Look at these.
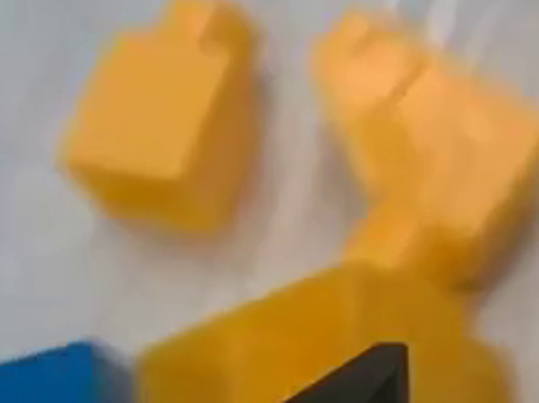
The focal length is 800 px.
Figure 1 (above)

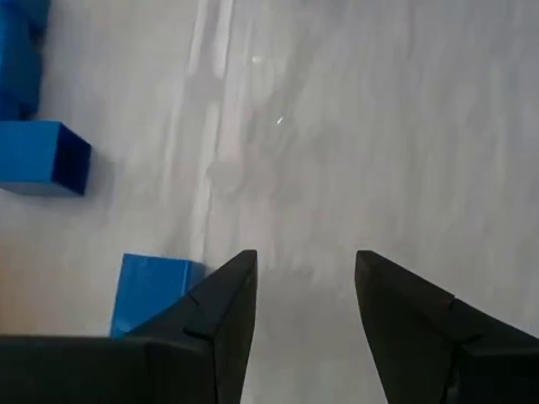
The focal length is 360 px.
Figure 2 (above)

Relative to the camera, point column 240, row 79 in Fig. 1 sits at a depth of 21 centimetres.
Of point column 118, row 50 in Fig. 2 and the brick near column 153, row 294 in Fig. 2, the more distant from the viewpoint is point column 118, row 50 in Fig. 2.
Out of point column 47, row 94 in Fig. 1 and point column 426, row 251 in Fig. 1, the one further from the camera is point column 47, row 94 in Fig. 1.
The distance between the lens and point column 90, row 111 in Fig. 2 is 21 centimetres.
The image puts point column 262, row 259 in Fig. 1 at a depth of 21 centimetres.
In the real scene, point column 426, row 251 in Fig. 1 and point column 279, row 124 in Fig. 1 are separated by 7 centimetres, point to point.
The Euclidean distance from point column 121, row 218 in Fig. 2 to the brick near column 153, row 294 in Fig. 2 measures 6 centimetres.
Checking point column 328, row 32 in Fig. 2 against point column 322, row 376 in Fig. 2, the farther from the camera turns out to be point column 328, row 32 in Fig. 2.
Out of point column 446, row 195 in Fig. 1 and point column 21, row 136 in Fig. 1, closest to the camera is point column 446, row 195 in Fig. 1.
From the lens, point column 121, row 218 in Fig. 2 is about 20 centimetres away.
